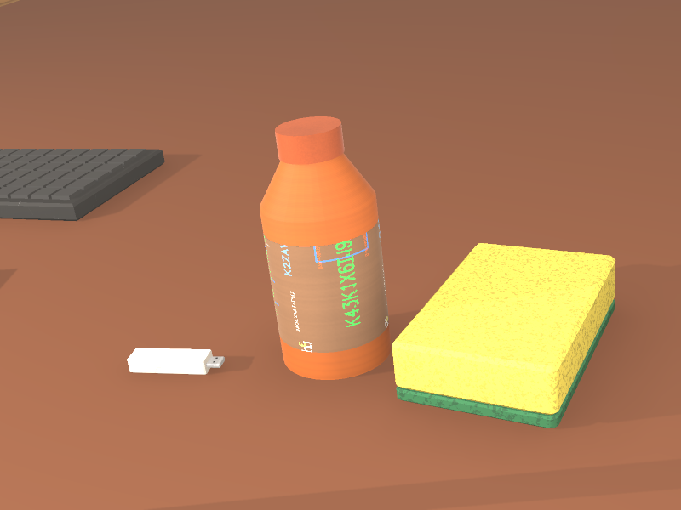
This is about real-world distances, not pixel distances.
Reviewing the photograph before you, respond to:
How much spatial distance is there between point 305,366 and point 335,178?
93 millimetres

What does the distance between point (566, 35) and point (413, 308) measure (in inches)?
27.44

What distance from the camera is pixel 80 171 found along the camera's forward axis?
28.41 inches

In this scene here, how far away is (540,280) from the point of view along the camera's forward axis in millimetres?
428

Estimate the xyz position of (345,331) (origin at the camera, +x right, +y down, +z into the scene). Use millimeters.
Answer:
(2, 36, 414)

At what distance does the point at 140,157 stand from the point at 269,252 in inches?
14.57

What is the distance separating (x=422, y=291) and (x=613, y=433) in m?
0.158

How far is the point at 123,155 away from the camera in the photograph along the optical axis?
75.2 centimetres

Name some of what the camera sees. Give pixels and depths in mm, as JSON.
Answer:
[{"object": "bottle", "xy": [324, 255], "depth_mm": 397}, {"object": "sponge", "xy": [507, 334], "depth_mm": 385}]

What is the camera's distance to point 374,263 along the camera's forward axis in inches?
16.27

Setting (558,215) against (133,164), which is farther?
(133,164)

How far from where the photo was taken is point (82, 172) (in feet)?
2.351

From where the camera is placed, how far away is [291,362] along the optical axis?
1.416 feet

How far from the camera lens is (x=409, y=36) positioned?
1.174 m

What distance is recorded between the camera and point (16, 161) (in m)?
0.771

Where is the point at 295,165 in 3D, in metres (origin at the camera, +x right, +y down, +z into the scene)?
(-0.020, -0.040, 0.396)

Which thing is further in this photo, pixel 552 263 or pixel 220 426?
pixel 552 263

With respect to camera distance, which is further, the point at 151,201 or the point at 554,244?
the point at 151,201
